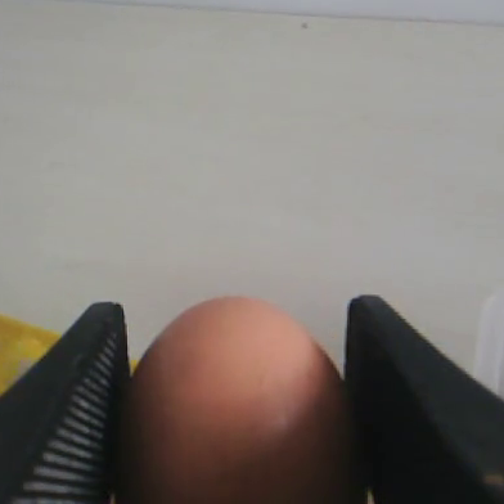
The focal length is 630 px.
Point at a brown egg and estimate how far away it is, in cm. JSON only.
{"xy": [235, 413], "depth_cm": 9.3}
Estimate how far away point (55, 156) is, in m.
0.341
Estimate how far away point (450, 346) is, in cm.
22.8
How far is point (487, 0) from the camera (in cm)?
35.1
